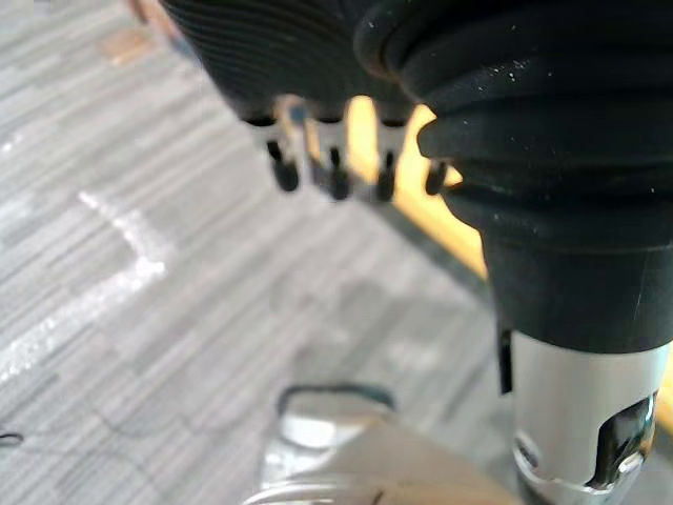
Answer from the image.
Next: pixel (x=143, y=135) or pixel (x=582, y=397), which is closer to the camera?

pixel (x=582, y=397)

Next: pixel (x=482, y=192) or pixel (x=100, y=29), which is closer to the camera?

pixel (x=482, y=192)

Next: pixel (x=95, y=465) or pixel (x=127, y=305), which is closer to the camera?

pixel (x=95, y=465)

